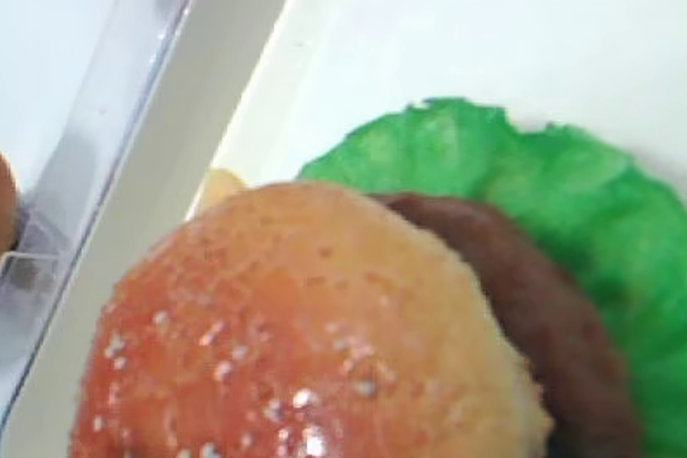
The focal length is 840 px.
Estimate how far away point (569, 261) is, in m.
0.146
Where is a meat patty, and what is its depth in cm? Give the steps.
Location: (542, 311)
Edge pixels: (440, 197), (641, 448)
Apparent size = √((641 - 440)² + (448 - 197)²) = 322 px
True size ≈ 5.2 cm
Distance from the camera = focal length · true size / apparent size = 840 · 5.2 / 322 = 13.6 cm
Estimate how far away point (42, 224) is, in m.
0.287
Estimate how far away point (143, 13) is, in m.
0.262
